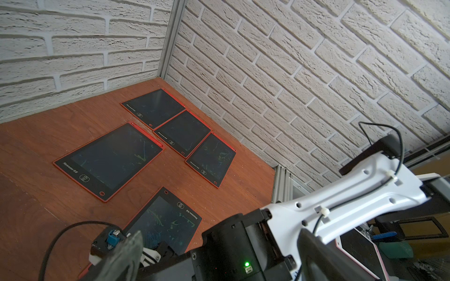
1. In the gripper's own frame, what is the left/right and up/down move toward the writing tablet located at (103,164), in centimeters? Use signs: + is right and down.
(-29.7, 13.3)
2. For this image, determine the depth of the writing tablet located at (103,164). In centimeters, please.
39.8
